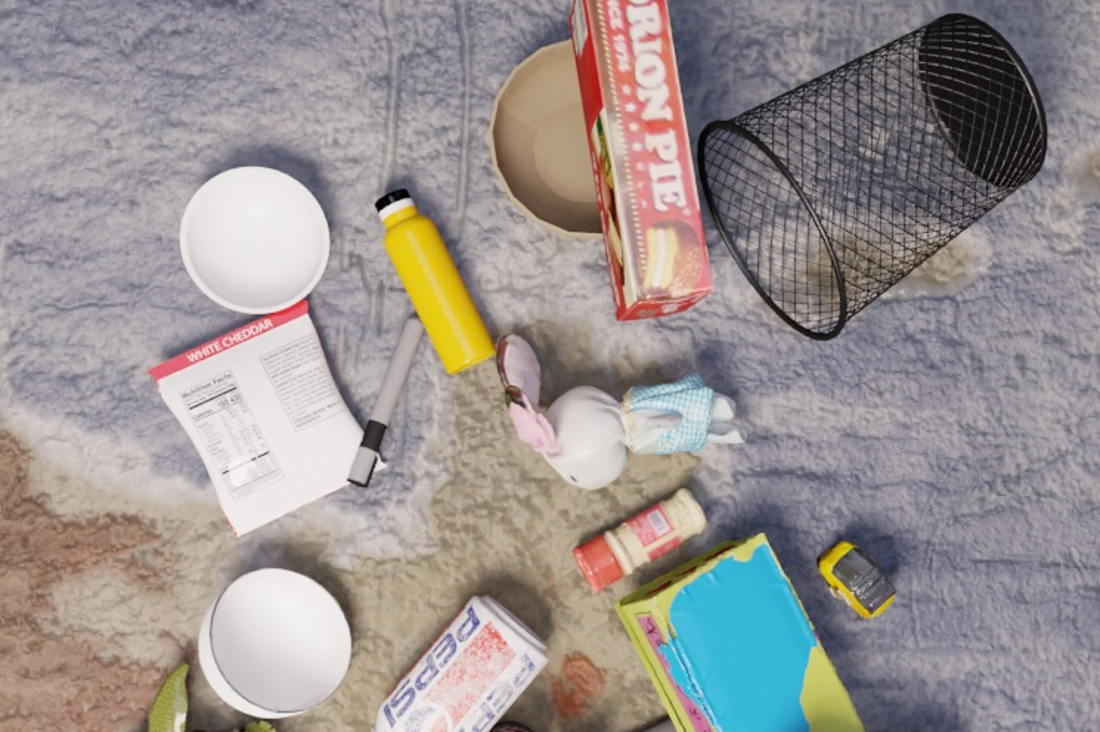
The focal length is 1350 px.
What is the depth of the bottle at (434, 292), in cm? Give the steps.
Endpoints: (387, 193), (474, 366)
Real span: about 15.2 cm
Apparent span = sqrt((474 - 387)^2 + (366 - 193)^2) = 194 px
Distance = focal length * real span / apparent span = 1350 * 15.2 / 194 = 105.8 cm
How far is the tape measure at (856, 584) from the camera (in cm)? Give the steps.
Endpoints: (826, 551), (885, 609)
Real span: about 6.7 cm
Apparent span = sqrt((885 - 826)^2 + (609 - 551)^2) = 83 px
Distance = focal length * real span / apparent span = 1350 * 6.7 / 83 = 109.0 cm
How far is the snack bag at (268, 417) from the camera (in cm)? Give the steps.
Endpoints: (224, 333), (306, 505)
Real span: about 14.7 cm
Apparent span = sqrt((306 - 224)^2 + (505 - 333)^2) = 191 px
Distance = focal length * real span / apparent span = 1350 * 14.7 / 191 = 103.9 cm
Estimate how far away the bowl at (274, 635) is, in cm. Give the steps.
Endpoints: (197, 644), (352, 643)
Real span: about 11.8 cm
Apparent span = sqrt((352 - 197)^2 + (644 - 643)^2) = 155 px
Distance = focal length * real span / apparent span = 1350 * 11.8 / 155 = 102.8 cm
